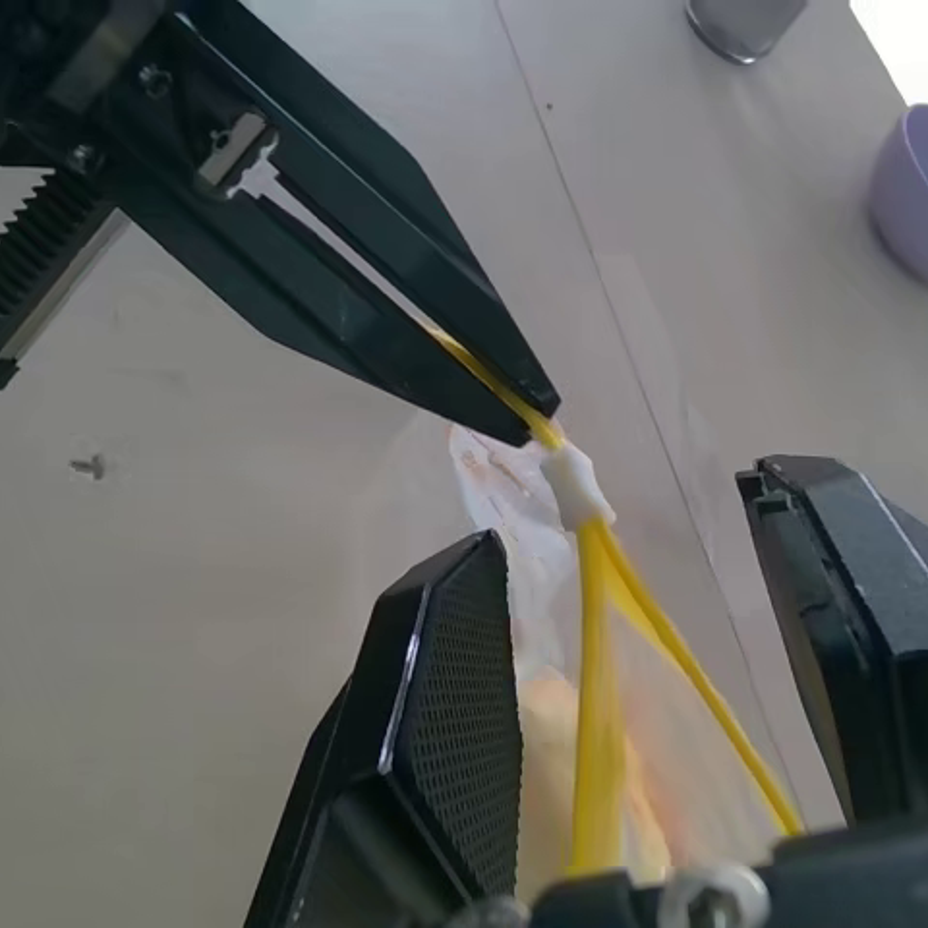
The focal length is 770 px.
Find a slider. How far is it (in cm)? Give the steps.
Position in the image: (575, 482)
Edge pixels: (556, 449), (588, 519)
Apparent size = √((588 - 556)² + (519 - 449)²) = 77 px
True size ≈ 1.2 cm
Depth = focal length × true size / apparent size = 770 × 1.2 / 77 = 12.0 cm
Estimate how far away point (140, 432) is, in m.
0.214
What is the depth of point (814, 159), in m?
0.541
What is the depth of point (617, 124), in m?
0.427
